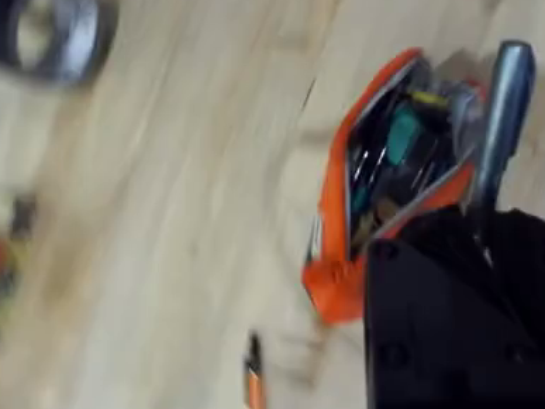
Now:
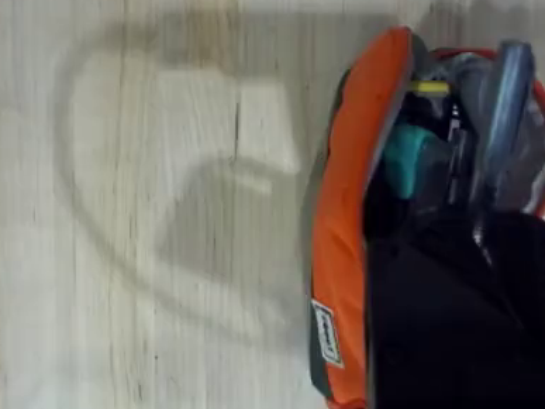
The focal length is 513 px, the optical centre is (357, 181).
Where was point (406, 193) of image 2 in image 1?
[395, 160]
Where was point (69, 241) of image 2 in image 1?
[191, 134]
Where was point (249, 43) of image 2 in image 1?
[334, 46]
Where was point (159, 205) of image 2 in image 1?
[249, 128]
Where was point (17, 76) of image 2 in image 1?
[199, 32]
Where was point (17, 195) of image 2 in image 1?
[174, 98]
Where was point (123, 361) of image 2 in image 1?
[193, 219]
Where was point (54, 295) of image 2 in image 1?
[171, 163]
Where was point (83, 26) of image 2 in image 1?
[244, 13]
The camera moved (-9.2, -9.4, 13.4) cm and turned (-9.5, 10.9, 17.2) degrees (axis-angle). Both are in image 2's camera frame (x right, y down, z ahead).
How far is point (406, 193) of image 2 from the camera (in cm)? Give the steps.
In image 1: (395, 160)
Lens distortion: small
Without the rotation = (395, 160) rotated by (9.5, -10.9, -17.2) degrees = (277, 78)
Disparity in x = 277 − 406 = -129 px
Pixels from centre = 277 − 357 = -80 px
Depth = (focal length × move right − pixels from centre × move ahead) / disparity = (513 × (-9.2) − (-80) × 13.4) / (-129) = (-4719.6 − (-1072)) / (-129) = -3647.6 / (-129) = 28.3 cm
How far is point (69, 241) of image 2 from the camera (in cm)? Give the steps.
In image 1: (191, 134)
Lens distortion: small
Without the rotation = (191, 134) rotated by (9.5, -10.9, -17.2) degrees = (50, 113)
Disparity in y = 113 − 241 = -128 px
Pixels from centre = 113 − 181 = -68 px
Depth = (focal length × move down − pixels from centre × move ahead) / disparity = (513 × (-9.4) − (-68) × 13.4) / (-128) = (-4822.2 − (-911.2)) / (-128) = -3911 / (-128) = 30.6 cm
